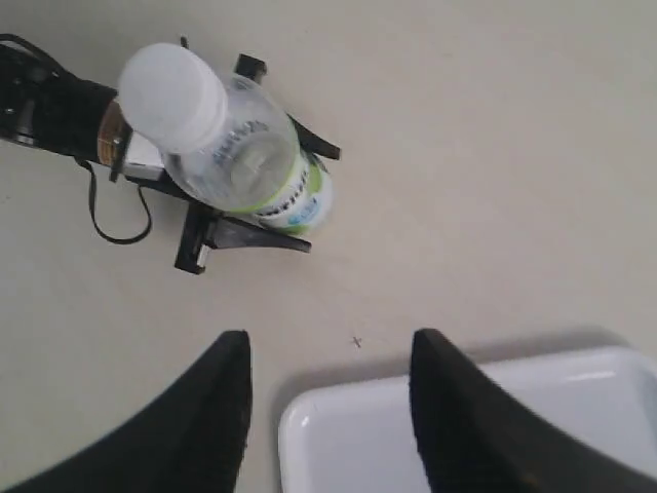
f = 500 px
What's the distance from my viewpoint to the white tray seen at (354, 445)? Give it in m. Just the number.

0.361

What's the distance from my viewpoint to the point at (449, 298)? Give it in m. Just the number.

0.378

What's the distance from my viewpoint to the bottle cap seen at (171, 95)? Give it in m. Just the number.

0.203

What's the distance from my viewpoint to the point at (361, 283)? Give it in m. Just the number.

0.396

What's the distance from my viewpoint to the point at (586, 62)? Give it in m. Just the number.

0.407

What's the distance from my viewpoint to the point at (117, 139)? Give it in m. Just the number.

0.354

